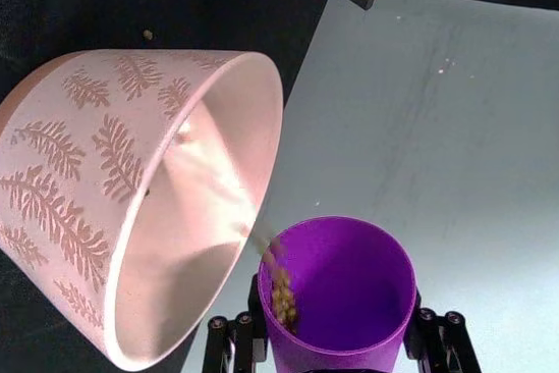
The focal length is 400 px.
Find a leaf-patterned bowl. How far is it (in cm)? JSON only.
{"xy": [92, 170], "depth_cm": 11.8}
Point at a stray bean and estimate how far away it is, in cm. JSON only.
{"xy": [148, 35], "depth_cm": 21.1}
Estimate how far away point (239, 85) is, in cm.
18.9
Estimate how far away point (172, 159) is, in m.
0.231
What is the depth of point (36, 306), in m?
0.199
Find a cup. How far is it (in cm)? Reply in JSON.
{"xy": [335, 308], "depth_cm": 16.8}
